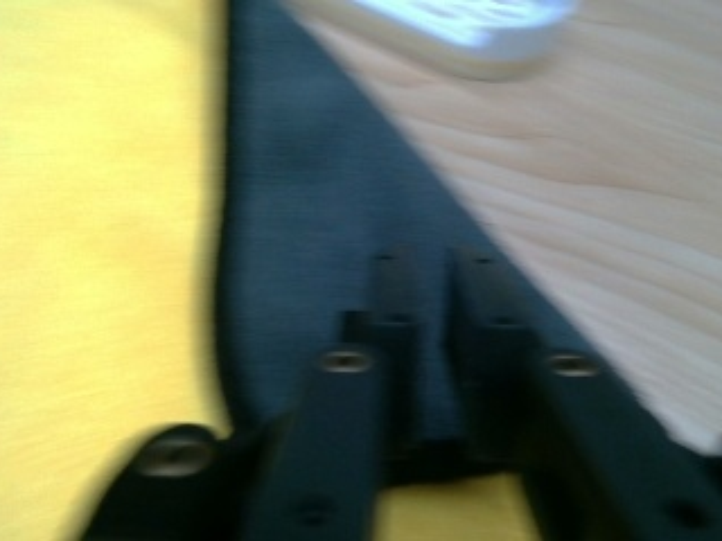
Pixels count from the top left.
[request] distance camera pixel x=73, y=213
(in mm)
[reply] 168 mm
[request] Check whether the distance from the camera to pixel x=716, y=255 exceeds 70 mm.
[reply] yes
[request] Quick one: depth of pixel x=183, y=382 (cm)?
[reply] 13.7 cm
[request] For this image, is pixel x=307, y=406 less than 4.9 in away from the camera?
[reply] yes
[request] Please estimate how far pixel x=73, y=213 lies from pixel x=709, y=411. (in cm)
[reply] 20.6 cm
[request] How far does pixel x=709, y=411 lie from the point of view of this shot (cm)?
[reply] 13.3 cm
